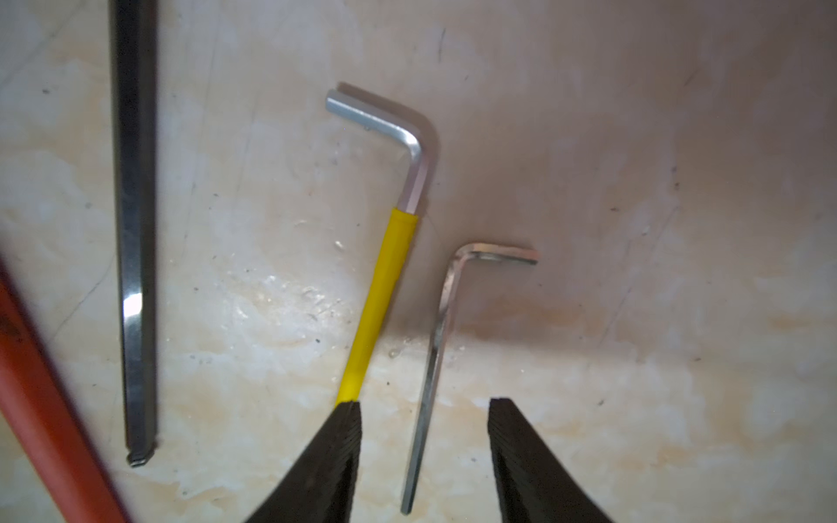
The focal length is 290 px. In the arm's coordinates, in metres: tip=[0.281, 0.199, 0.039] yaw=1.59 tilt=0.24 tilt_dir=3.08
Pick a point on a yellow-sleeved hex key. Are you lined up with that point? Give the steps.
Yellow-sleeved hex key: pixel (379, 120)
Going straight down, the gripper lands at: (419, 371)
Error right in the picture ≈ -0.013 m
Error up in the picture ≈ 0.090 m
Picture right, in the arm's axes = (cos(yaw), sin(yaw)) = (cos(1.59), sin(1.59)) = (-0.019, 1.000)
Picture up, in the arm's axes = (-sin(yaw), cos(yaw)) = (-1.000, -0.019)
Move = error right · picture right + error up · picture up = -0.013 · (-0.019, 1.000) + 0.090 · (-1.000, -0.019) = (-0.090, -0.015) m
Goal = tip + move = (0.281, 0.199) + (-0.090, -0.015) = (0.191, 0.184) m
Length of the move = √((-0.090)² + (-0.015)²) = 0.091 m
Lined up (within 0.02 m)? 0.091 ≥ 0.02, so no
